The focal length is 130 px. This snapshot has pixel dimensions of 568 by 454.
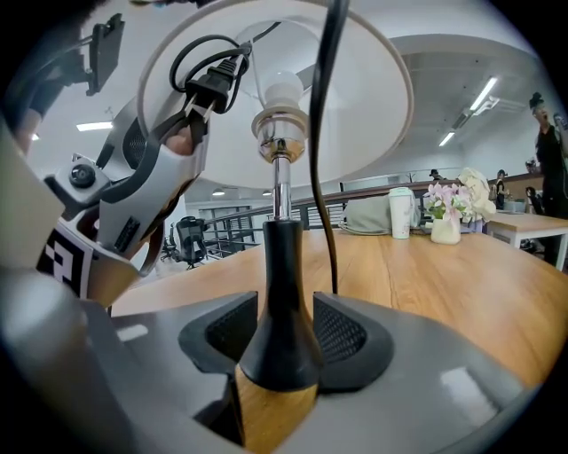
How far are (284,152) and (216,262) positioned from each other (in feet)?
1.566

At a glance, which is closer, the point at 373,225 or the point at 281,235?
the point at 281,235

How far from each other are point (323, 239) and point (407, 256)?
36.6 centimetres

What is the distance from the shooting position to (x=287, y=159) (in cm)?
10.4

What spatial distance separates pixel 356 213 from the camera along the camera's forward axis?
23.11 inches

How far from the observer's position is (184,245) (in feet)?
5.595

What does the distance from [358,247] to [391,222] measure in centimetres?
22.9

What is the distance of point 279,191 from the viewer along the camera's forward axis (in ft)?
0.327

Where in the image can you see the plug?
[214, 84]

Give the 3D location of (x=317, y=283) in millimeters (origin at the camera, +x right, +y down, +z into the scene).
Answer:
(65, 115, 252)

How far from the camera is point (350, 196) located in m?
0.768

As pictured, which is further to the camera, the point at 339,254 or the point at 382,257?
the point at 339,254

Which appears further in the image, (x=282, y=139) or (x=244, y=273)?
(x=244, y=273)

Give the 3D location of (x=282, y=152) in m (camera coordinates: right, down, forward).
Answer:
(-0.002, -0.061, 0.103)

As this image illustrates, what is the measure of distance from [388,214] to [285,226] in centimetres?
59.1

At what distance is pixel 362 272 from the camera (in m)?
0.256

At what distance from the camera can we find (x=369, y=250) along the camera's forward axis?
0.371 m

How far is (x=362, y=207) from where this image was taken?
1.874ft
